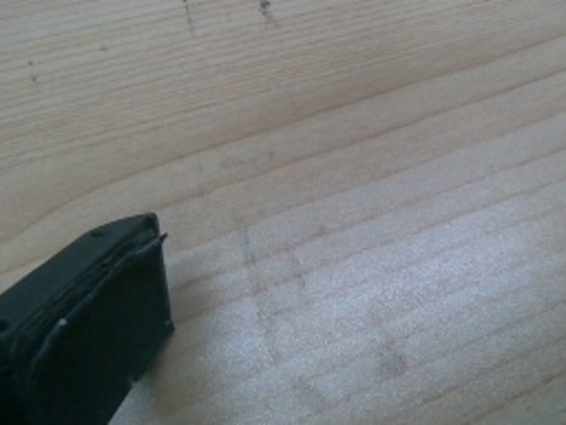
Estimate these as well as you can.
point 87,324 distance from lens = 3 inches
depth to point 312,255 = 4 inches
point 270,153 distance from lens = 5 inches
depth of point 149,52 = 5 inches
